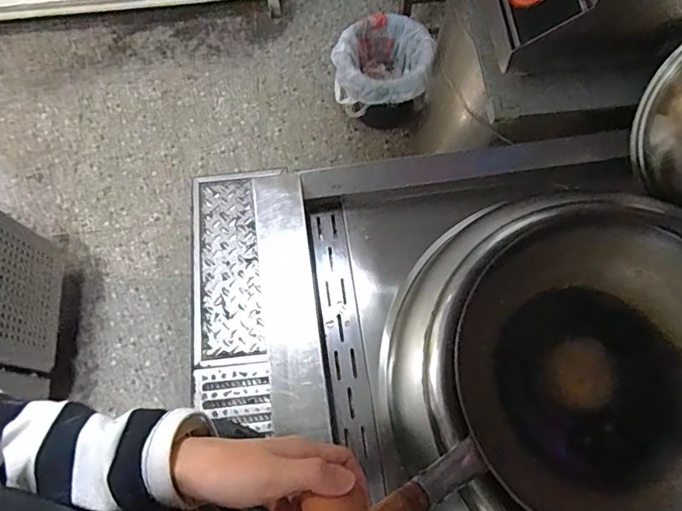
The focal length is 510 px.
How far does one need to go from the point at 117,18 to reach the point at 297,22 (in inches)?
23.80

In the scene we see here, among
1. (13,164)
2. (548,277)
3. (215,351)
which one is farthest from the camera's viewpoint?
(13,164)

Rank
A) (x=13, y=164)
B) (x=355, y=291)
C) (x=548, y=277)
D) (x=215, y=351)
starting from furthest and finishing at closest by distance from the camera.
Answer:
(x=13, y=164)
(x=215, y=351)
(x=355, y=291)
(x=548, y=277)

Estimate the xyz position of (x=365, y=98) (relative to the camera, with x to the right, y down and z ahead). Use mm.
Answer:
(71, -448, 1439)

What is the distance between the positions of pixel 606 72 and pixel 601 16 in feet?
0.242

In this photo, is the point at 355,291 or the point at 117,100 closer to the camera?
the point at 355,291

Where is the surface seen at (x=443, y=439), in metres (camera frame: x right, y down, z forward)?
(0.115, 0.206, 0.575)

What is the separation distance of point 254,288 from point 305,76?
0.747 meters

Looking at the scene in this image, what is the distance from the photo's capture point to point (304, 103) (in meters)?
1.664

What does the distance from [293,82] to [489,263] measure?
1287 millimetres

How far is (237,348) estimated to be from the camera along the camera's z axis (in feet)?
4.678

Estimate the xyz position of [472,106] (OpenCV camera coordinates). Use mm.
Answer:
(291, -329, 1119)

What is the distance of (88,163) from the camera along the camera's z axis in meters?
1.604

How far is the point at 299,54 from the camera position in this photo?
173.2 centimetres

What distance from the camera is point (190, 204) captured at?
1563mm

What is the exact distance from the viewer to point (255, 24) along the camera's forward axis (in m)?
1.747

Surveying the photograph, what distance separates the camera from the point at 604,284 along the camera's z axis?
2.103 feet

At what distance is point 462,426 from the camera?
560 mm

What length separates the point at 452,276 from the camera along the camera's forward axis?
2.116 feet

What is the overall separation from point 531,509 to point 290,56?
157.5 centimetres

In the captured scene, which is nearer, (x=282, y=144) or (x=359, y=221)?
(x=359, y=221)

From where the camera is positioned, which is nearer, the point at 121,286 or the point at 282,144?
the point at 121,286

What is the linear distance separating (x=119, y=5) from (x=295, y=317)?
119.6cm
